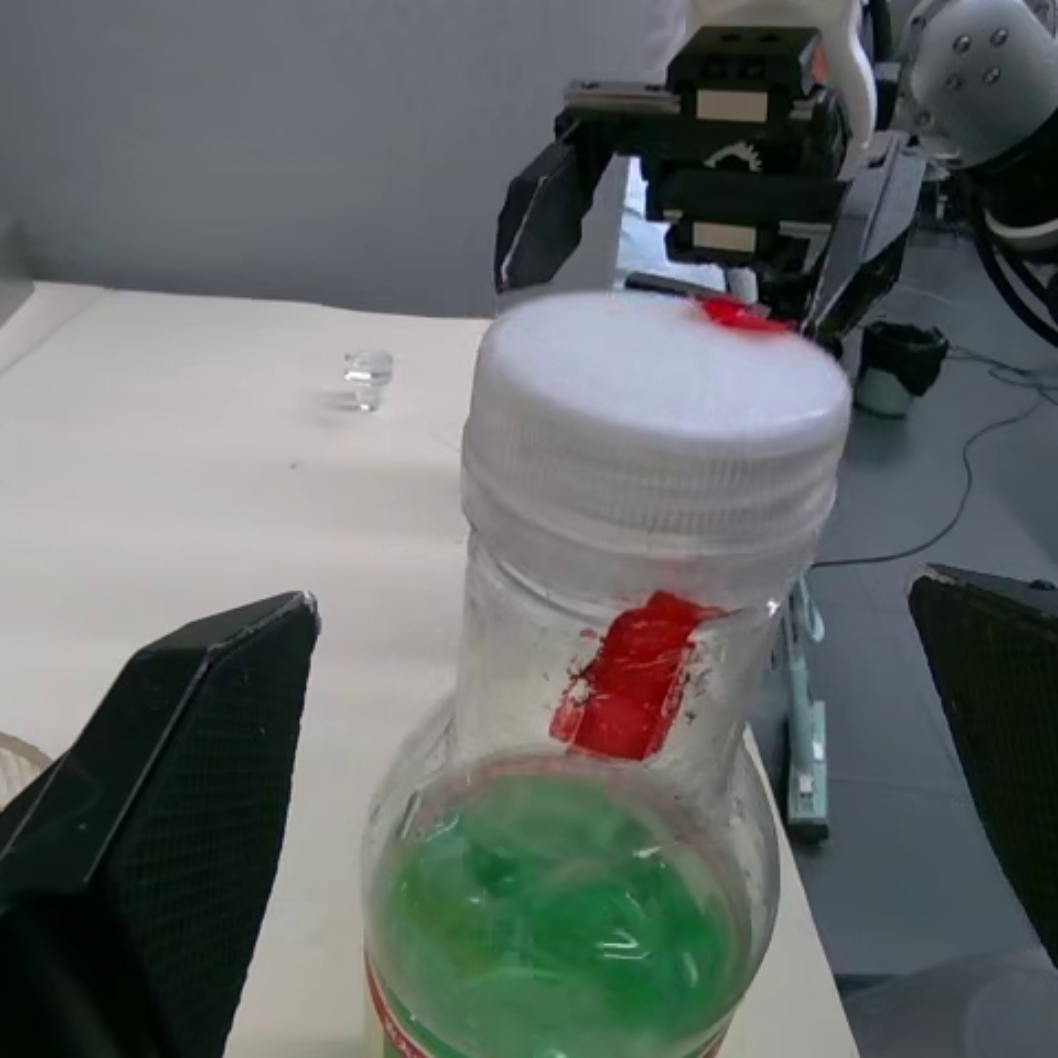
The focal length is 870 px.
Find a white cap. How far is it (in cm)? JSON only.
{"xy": [653, 450], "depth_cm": 7.2}
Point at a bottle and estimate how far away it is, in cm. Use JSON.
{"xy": [569, 854], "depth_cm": 10.8}
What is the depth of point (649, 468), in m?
0.072
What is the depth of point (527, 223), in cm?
23.2
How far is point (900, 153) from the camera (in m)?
0.229
